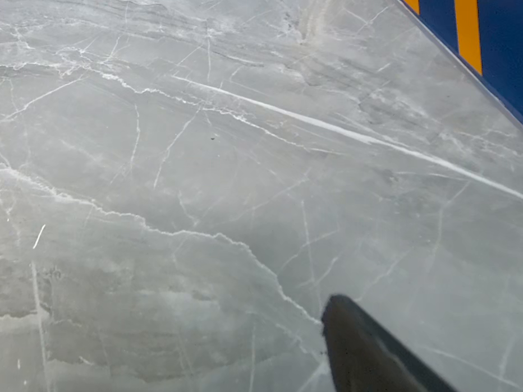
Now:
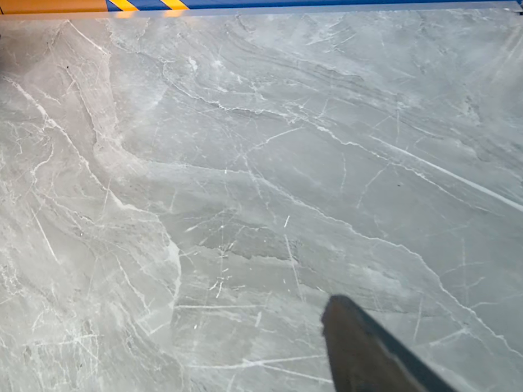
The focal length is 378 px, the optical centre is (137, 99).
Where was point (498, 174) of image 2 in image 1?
[332, 99]
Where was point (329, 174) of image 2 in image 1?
[115, 141]
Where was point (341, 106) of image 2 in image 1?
[137, 44]
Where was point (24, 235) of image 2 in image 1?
out of view
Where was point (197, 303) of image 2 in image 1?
out of view
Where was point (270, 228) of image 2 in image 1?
[8, 257]
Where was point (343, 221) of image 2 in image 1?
[133, 213]
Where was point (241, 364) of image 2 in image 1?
out of view
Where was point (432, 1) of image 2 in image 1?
out of view
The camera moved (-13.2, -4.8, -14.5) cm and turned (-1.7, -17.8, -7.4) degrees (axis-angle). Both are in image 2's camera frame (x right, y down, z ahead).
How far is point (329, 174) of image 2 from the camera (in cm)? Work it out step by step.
Match in image 1: (115, 141)
Lens distortion: small
Without the rotation = (115, 141) rotated by (1.7, 17.8, 7.4) degrees = (229, 135)
Disparity in x = 229 - 329 = -100 px
Pixels from centre = 229 - 137 = 92 px
Depth = (focal length * move right - pixels from centre * move ahead) / disparity = (378 * (-13.2) - 92 * (-14.5)) / (-100) = (-4989.6 - (-1334)) / (-100) = -3655.6 / (-100) = 36.6 cm
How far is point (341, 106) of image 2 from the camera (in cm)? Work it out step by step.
Match in image 1: (137, 44)
Lens distortion: small
Without the rotation = (137, 44) rotated by (1.7, 17.8, 7.4) degrees = (267, 38)
Disparity in x = 267 - 341 = -74 px
Pixels from centre = 267 - 137 = 130 px
Depth = (focal length * move right - pixels from centre * move ahead) / disparity = (378 * (-13.2) - 130 * (-14.5)) / (-74) = (-4989.6 - (-1885)) / (-74) = -3104.6 / (-74) = 42.0 cm
